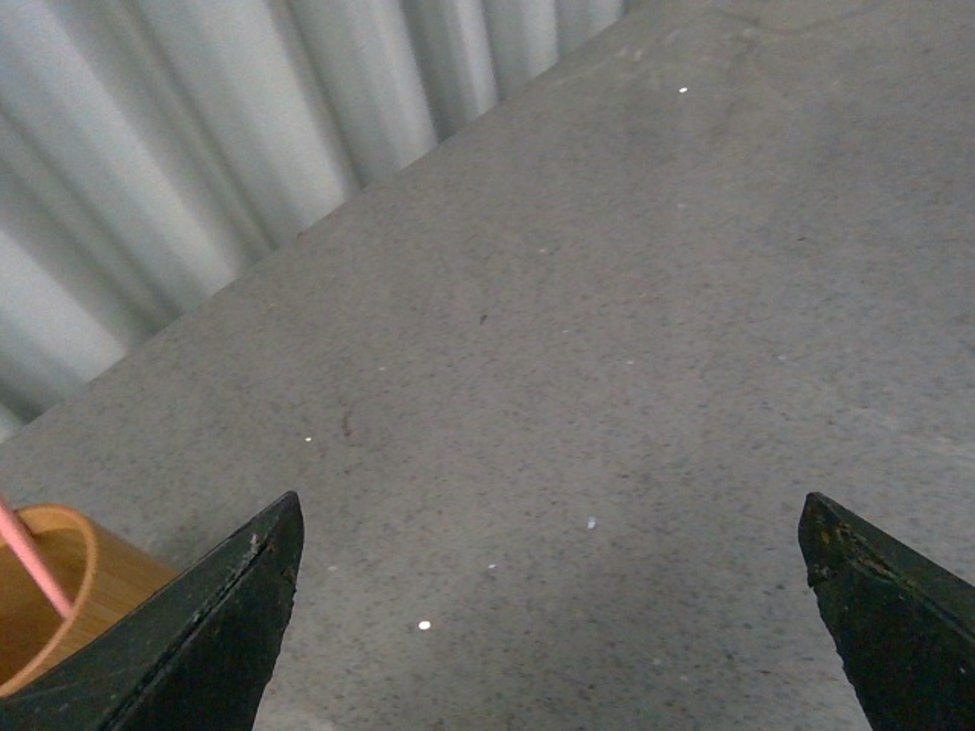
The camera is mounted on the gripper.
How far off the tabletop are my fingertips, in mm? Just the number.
235

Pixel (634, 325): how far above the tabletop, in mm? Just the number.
0

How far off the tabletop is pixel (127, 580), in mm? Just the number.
111

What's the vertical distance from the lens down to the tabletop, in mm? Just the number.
327

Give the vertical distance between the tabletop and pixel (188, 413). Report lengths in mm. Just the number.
0

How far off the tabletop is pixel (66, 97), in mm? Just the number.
174

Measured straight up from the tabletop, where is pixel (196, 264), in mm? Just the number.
16

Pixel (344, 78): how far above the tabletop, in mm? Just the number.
79

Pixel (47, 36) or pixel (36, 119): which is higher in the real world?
pixel (47, 36)

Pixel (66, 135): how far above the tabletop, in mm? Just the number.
149

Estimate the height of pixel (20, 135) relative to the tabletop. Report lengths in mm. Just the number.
159

